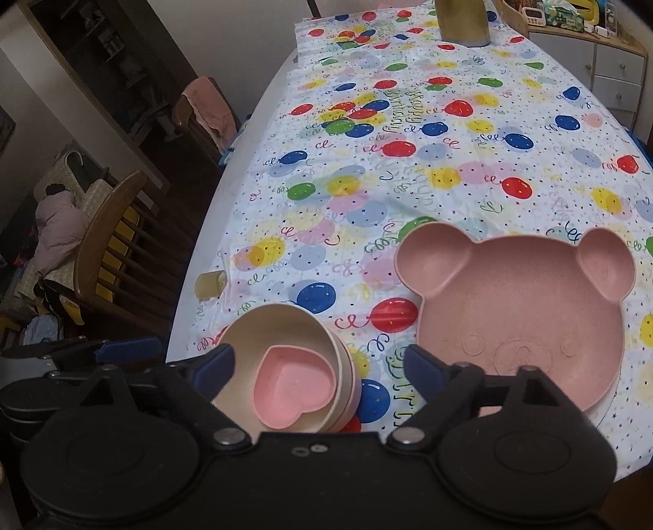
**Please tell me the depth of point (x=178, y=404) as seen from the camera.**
66 mm

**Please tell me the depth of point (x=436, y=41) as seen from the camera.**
568 mm

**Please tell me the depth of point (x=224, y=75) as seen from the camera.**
1068 mm

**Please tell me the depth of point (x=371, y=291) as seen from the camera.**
316 mm

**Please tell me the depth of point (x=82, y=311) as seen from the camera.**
1313 mm

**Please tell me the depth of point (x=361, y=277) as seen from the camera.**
330 mm

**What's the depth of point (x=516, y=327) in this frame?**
222 mm

